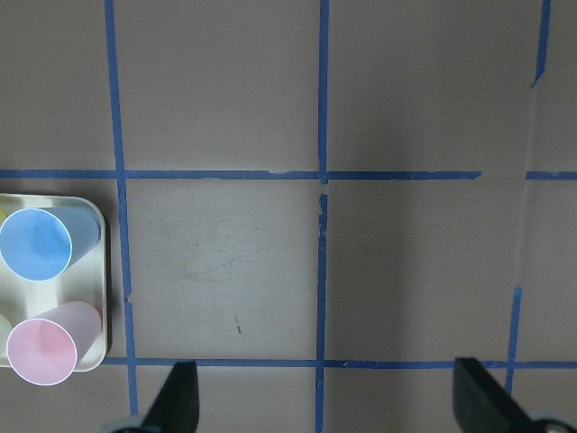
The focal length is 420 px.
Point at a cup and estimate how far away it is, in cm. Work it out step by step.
Position in the image: (47, 345)
Edge pixels: (44, 313), (69, 375)
Apparent size = √((69 − 44)² + (375 − 313)²) = 67 px
Real size ≈ 7.3 cm
Distance = focal length × real size ÷ apparent size = 420 × 7.3 ÷ 67 = 45.8 cm
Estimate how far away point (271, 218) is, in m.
0.504
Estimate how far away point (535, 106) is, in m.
0.476
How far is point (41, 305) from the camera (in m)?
0.527
